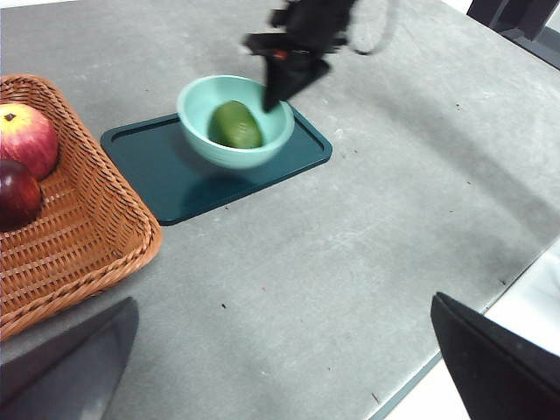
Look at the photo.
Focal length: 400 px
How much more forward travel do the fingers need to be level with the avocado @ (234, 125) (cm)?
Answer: About 35.7 cm.
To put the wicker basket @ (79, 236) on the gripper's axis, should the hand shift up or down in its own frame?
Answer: In the gripper's frame, the vertical direction toward the wicker basket @ (79, 236) is down.
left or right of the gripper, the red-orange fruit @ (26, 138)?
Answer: Left, that's it.
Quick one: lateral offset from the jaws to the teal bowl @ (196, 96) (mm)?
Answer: Estimate: 106 mm left.
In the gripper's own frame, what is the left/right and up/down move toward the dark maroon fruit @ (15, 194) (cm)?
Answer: Move the gripper 24.1 cm left and 4.0 cm down.
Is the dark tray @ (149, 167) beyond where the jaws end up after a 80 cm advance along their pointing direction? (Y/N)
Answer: N
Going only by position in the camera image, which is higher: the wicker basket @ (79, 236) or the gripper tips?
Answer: The wicker basket @ (79, 236) is higher in the camera image.
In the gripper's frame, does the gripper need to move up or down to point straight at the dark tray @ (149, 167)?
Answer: In the gripper's frame, pointing straight at the dark tray @ (149, 167) requires the gripper to move down.
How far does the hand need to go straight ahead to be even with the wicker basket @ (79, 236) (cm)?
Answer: About 25.0 cm.
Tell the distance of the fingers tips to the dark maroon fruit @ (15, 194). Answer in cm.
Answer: 33.6 cm from the fingertips.
